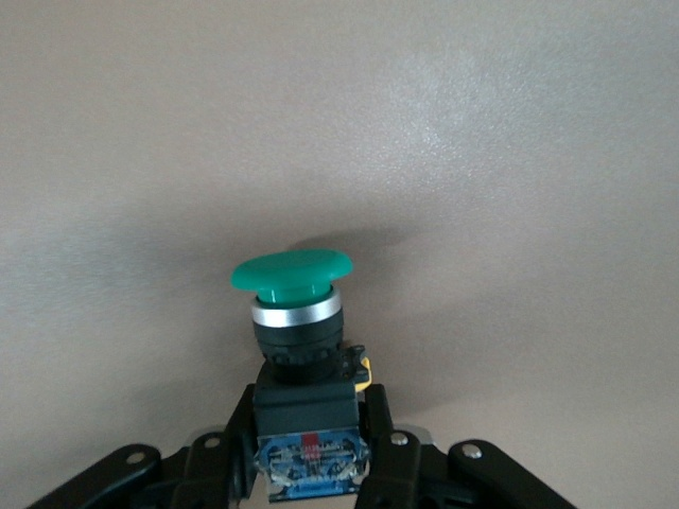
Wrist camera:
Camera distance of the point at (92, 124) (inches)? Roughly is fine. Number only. 6
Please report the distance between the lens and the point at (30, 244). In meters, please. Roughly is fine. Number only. 0.15
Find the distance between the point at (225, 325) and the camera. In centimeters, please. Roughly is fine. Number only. 16
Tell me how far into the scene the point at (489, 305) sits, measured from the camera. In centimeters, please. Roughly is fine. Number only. 16
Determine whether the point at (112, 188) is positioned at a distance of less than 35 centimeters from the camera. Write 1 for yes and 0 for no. 1
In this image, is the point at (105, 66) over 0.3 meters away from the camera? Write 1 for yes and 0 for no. 0
